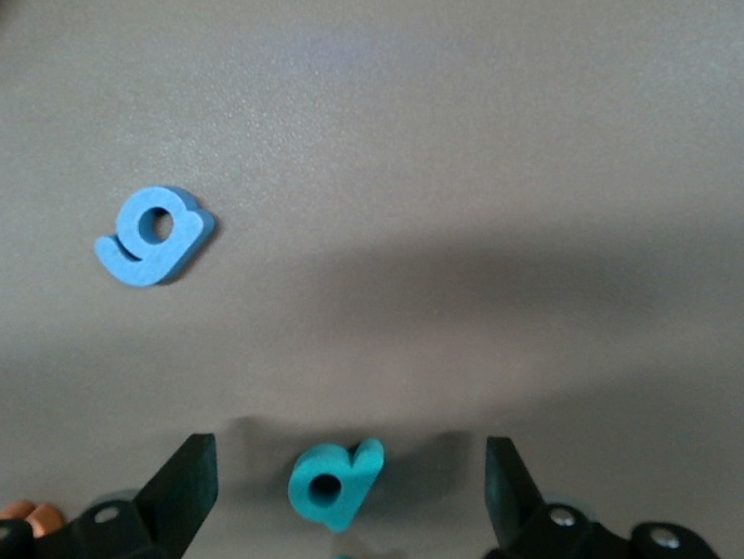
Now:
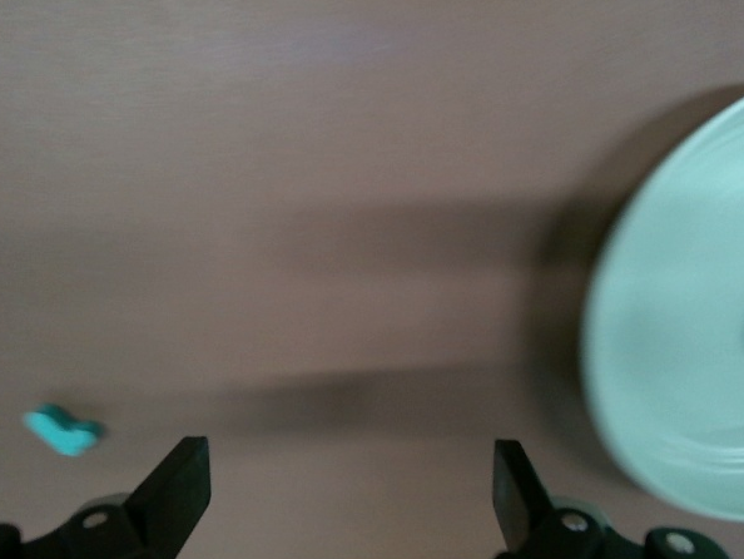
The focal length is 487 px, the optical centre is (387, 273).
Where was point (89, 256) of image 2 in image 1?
[387, 363]
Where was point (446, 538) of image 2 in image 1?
out of view
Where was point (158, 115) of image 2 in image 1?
[473, 177]
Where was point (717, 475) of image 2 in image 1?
out of view
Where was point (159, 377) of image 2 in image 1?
[474, 511]
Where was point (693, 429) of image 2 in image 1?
out of view
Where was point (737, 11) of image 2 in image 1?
out of view
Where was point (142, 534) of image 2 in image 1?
on the gripper
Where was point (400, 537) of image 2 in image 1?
out of view
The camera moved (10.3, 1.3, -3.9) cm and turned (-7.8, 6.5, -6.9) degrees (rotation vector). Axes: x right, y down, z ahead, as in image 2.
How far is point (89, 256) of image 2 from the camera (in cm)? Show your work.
Same point in image 1: (387, 363)
Lens distortion: small
Corrected for the turn = (387, 363) rotated by (7.8, -6.5, 6.9) degrees = (325, 292)
Parallax in x = 325 − 89 = 236 px
Pixels from centre = 325 − 387 = -62 px
Depth = (focal length × move right − pixels from centre × move ahead) / parallax = (487 × 10.3 − (-62) × (-3.9)) / 236 = (5016.1 − 241.8) / 236 = 4774.3 / 236 = 20.2 cm
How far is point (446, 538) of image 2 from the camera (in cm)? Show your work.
Same point in image 1: out of view, so can't triangulate
Depth ≈ 24.3 cm
